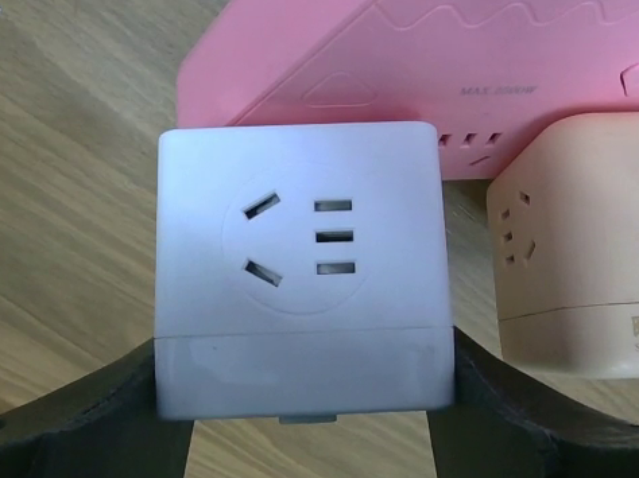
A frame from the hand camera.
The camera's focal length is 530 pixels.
Straight-line distance, gripper fingertips to the white adapter @ (303, 267), in cm? Number only.
4.6
